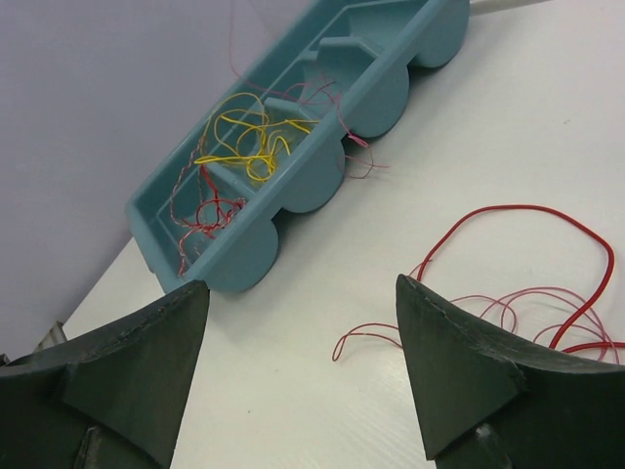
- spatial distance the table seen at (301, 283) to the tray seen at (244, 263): 6.4 cm
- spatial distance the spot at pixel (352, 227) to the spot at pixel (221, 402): 22.3 cm
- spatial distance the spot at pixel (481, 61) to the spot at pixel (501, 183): 19.4 cm
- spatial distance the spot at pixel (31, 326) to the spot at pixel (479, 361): 82.5 cm
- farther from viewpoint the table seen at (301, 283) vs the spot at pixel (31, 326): the spot at pixel (31, 326)
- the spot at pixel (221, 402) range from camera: 38.3 cm
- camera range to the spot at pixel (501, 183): 34.1 cm
